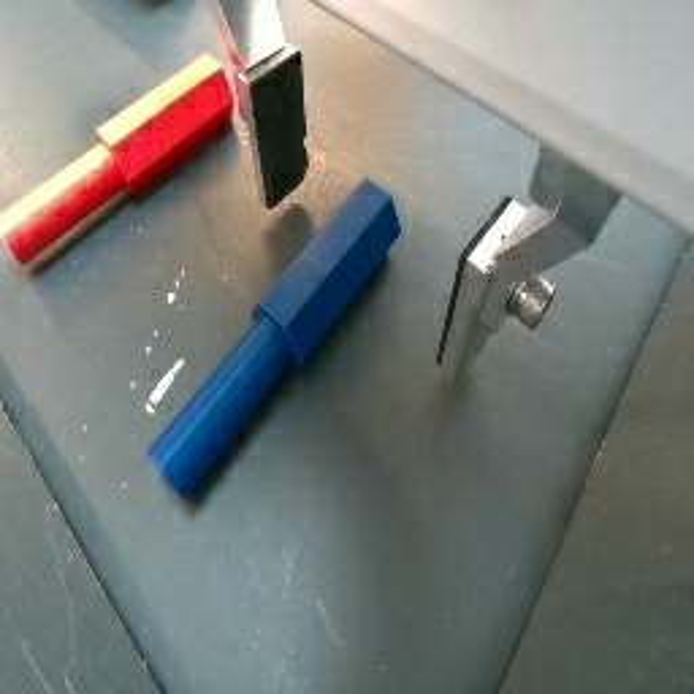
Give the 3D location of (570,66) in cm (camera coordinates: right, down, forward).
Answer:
(3.2, -2.9, 5.8)

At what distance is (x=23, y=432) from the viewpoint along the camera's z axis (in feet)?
0.444

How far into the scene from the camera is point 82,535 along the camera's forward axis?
0.122m

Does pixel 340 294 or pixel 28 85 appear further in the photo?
pixel 28 85

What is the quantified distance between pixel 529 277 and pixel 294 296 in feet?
0.219

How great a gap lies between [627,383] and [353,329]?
0.088 meters

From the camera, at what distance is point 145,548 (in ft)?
0.394

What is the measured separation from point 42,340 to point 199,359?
5.8cm

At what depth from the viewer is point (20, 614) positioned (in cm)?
9.6

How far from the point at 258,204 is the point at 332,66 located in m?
0.081

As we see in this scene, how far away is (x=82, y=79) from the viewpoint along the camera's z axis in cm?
21.5

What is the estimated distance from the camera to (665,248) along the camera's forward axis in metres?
0.163

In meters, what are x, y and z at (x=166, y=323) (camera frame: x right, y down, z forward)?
(-0.062, -0.006, 0.152)

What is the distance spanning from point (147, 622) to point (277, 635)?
35 mm

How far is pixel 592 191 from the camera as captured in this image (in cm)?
8.2

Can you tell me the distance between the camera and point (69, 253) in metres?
0.166

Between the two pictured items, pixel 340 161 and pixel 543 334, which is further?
pixel 340 161

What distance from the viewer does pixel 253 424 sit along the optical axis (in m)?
0.135

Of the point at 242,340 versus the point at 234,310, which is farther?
the point at 234,310

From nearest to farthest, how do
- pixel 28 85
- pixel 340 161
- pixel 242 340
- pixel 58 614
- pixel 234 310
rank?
pixel 58 614
pixel 242 340
pixel 234 310
pixel 340 161
pixel 28 85

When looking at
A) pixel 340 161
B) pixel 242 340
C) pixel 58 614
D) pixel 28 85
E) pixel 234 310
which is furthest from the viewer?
pixel 28 85

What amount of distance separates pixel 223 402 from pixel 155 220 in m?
0.084

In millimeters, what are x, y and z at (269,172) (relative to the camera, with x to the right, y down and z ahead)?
(-28, -52, 168)
